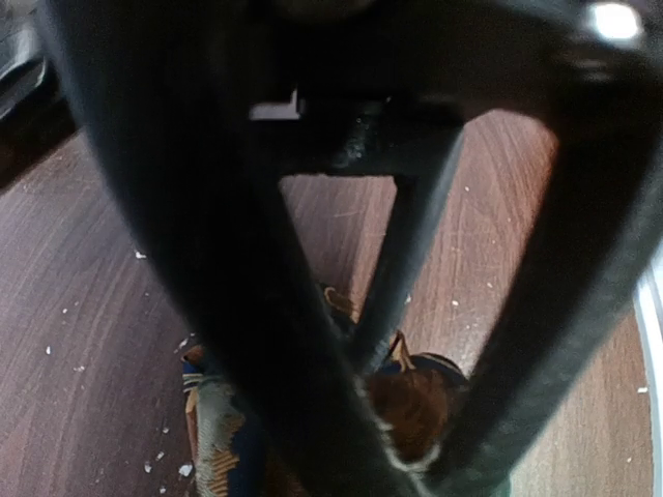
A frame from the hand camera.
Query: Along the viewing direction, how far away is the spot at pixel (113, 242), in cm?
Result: 15.6 centimetres
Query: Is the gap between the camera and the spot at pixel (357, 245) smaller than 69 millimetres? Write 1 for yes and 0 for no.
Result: 0
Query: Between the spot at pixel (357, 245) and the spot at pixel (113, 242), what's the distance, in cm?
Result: 12.7 centimetres
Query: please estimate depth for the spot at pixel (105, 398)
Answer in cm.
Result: 11.1 centimetres
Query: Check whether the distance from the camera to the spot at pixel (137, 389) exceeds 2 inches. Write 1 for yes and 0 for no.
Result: 1
